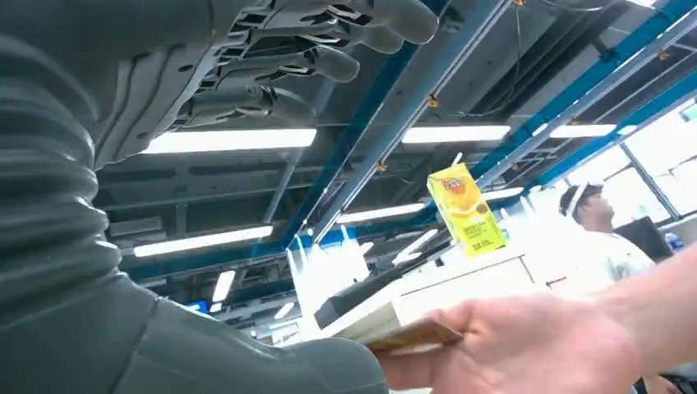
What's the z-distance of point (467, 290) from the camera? 38.4 cm.
